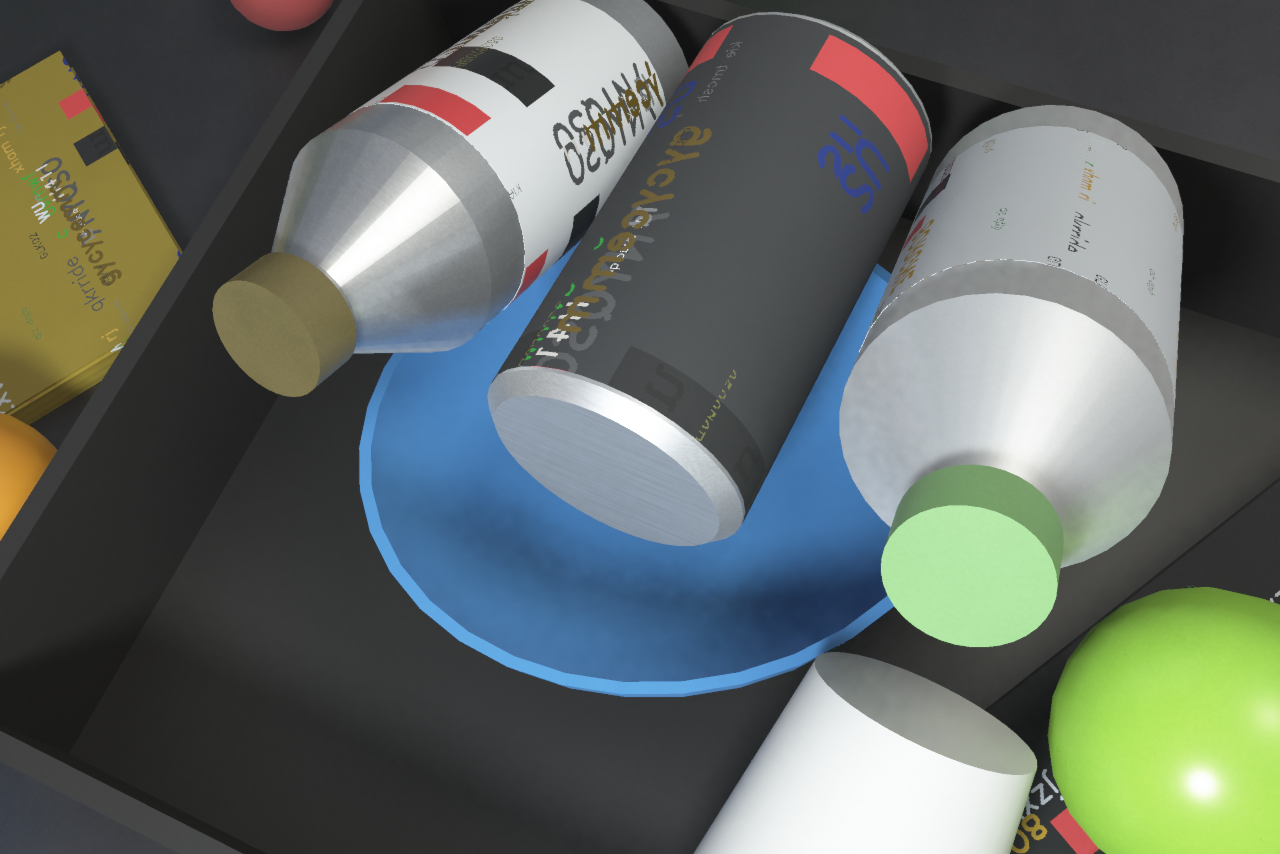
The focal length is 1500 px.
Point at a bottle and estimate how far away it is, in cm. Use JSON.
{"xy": [1019, 370], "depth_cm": 27.1}
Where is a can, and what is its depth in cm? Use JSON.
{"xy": [715, 280], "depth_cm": 32.9}
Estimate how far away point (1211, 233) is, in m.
0.401
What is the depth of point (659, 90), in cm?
40.0
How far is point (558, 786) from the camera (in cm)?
40.5
